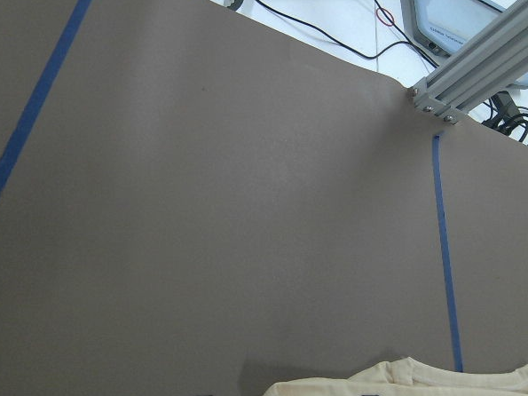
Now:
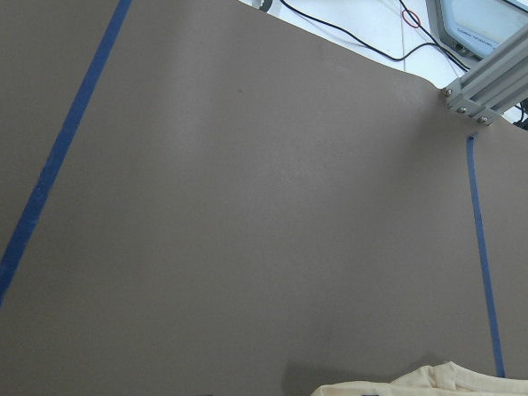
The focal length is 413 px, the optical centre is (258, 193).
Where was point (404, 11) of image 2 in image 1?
[378, 10]
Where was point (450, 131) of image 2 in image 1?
[416, 130]
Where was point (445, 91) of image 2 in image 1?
[412, 90]
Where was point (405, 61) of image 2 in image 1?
[378, 59]
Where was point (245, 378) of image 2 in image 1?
[201, 377]
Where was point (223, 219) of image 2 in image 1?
[182, 218]
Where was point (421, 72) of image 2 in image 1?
[390, 71]
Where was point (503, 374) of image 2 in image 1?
[461, 368]
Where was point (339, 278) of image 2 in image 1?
[299, 276]
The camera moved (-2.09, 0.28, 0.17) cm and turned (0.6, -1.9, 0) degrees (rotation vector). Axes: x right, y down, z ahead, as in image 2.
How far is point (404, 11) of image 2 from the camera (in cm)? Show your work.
Same point in image 1: (378, 10)
Lens distortion: small
Corrected for the turn = (378, 10) rotated by (-0.6, 1.9, 0) degrees = (392, 13)
Disparity in x = 392 - 404 = -12 px
Pixels from centre = 392 - 258 = 134 px
Depth = (focal length * move right - pixels from centre * move ahead) / disparity = (413 * (-2.09) - 134 * 0.17) / (-12) = (-863.17 - 22.78) / (-12) = -885.95 / (-12) = 73.8 cm
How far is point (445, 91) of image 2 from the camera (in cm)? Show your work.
Same point in image 1: (412, 90)
Lens distortion: small
Corrected for the turn = (412, 90) rotated by (-0.6, 1.9, 0) degrees = (427, 93)
Disparity in x = 427 - 445 = -18 px
Pixels from centre = 427 - 258 = 169 px
Depth = (focal length * move right - pixels from centre * move ahead) / disparity = (413 * (-2.09) - 169 * 0.17) / (-18) = (-863.17 - 28.73) / (-18) = -891.9 / (-18) = 49.5 cm
